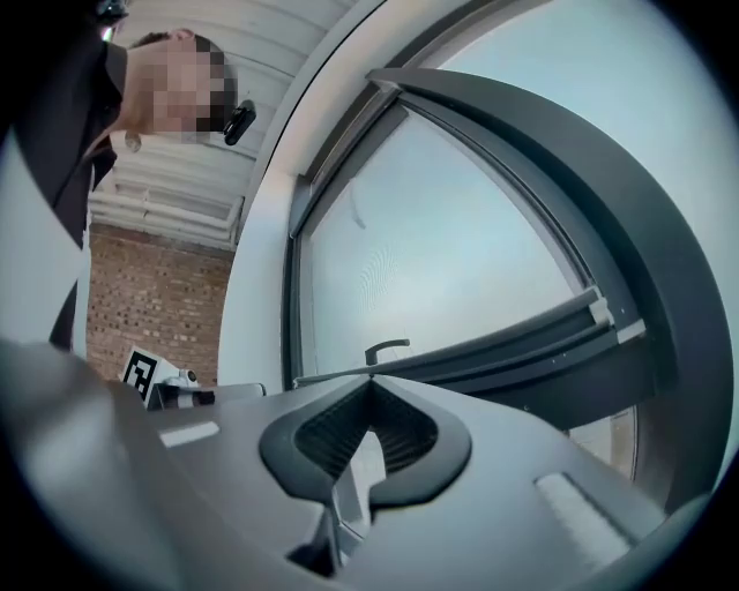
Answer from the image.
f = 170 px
distant one of the handle, the surface at x=458, y=216:
handle
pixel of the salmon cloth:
No salmon cloth visible.
